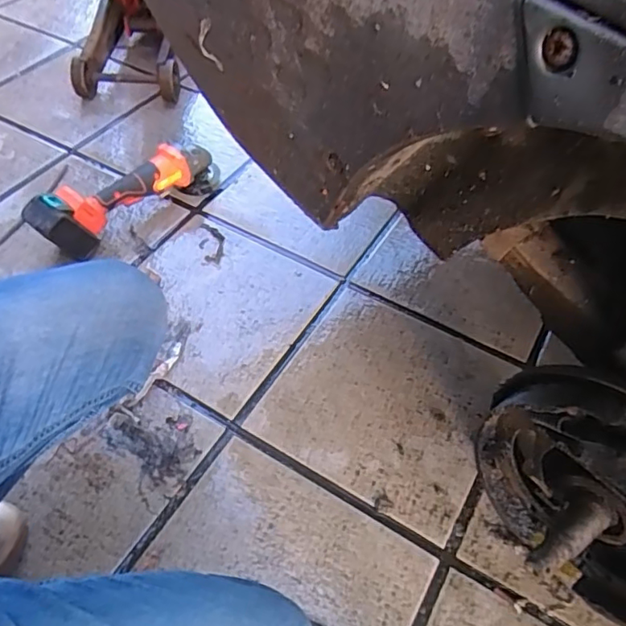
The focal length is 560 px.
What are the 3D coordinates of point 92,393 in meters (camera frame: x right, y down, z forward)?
(-0.216, 0.080, 0.551)

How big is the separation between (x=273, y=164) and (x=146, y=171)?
0.540 meters

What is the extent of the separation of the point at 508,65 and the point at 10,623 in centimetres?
47.4

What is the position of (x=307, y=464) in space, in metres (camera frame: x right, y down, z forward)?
(-0.007, 0.208, 0.767)

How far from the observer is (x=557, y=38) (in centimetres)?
24.2

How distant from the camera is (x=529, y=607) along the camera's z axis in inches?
26.17

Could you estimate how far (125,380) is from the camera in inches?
22.80

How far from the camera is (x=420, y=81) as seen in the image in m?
0.323

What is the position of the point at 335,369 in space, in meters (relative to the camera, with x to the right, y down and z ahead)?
(0.034, 0.087, 0.861)

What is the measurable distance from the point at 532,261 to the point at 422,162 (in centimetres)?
13.5

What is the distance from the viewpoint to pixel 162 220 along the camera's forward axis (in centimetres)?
105.3

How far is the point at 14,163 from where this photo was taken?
1.145 m

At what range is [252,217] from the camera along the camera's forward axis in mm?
1066

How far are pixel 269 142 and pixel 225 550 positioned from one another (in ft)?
1.601

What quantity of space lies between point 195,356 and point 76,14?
125.9 cm

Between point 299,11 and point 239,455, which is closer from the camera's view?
point 299,11

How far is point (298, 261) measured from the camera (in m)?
1.003

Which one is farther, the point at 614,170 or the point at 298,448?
the point at 298,448

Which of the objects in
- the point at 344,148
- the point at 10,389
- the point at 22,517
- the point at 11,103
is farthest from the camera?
the point at 11,103

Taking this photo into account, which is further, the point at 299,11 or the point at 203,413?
the point at 203,413

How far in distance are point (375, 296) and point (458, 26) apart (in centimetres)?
68.6

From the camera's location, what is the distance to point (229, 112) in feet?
1.923

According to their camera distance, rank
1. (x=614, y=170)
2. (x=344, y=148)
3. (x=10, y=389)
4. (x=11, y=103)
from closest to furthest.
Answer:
1. (x=614, y=170)
2. (x=344, y=148)
3. (x=10, y=389)
4. (x=11, y=103)
